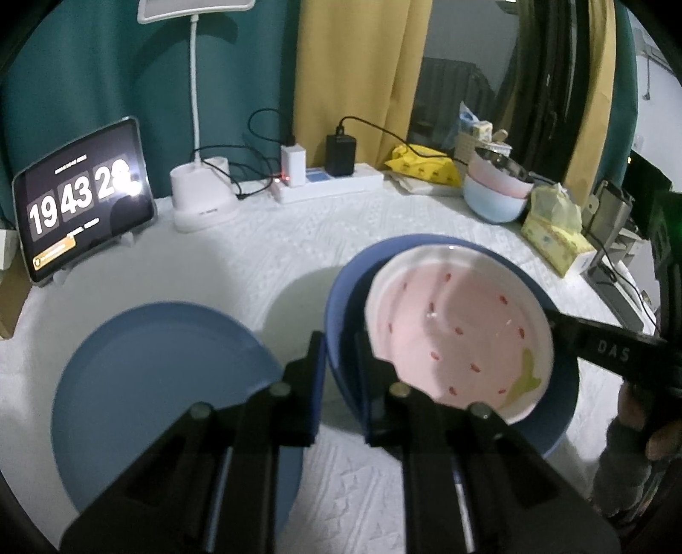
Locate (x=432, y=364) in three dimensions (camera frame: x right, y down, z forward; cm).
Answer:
(6.4, 6.1, 16.3)

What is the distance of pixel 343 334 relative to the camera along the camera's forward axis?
0.123 meters

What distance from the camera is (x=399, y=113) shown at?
0.406 metres

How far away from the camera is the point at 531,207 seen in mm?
323

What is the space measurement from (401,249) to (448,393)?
0.104 meters

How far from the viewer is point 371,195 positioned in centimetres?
42.1

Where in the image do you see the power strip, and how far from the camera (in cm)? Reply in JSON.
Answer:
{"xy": [327, 187], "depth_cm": 39.9}

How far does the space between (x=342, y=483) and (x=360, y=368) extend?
10.2 centimetres

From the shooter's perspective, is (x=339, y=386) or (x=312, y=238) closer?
(x=339, y=386)

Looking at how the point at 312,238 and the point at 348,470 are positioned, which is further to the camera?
the point at 312,238

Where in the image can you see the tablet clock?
[82, 198]

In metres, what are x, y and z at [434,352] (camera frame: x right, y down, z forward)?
(0.068, 0.054, 0.169)

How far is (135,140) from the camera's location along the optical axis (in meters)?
0.260

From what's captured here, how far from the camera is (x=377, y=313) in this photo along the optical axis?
0.136m

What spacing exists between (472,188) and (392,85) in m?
0.226

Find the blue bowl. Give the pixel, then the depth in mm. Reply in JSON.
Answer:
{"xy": [341, 295], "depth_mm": 139}

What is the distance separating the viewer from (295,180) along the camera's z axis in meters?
0.365

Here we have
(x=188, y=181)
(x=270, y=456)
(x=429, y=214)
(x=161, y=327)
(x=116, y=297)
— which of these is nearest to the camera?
(x=270, y=456)

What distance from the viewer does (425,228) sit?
13.99 inches

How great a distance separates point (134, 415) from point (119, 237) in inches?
10.75
